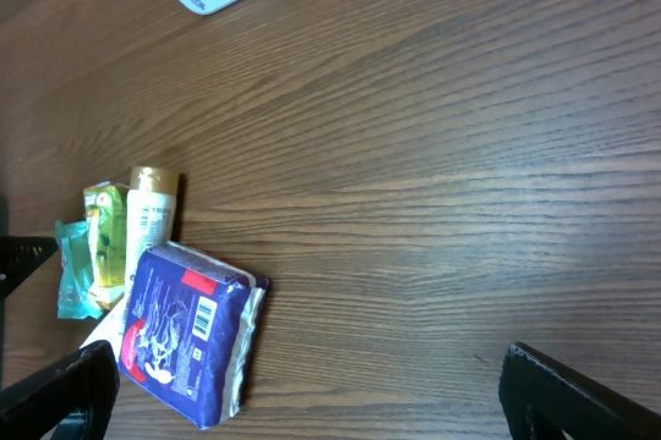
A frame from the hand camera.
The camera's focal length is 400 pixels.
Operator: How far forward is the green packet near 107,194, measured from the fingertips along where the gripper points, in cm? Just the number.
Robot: 32.2
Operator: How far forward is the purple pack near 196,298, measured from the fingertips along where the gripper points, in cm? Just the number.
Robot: 20.1
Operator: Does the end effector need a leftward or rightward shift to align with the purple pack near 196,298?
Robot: left
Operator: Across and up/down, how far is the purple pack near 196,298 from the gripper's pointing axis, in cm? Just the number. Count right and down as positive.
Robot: -9.3, 12.7
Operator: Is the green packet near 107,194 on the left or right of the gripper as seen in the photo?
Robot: left
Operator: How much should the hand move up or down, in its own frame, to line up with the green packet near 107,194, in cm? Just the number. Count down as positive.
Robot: 8.2
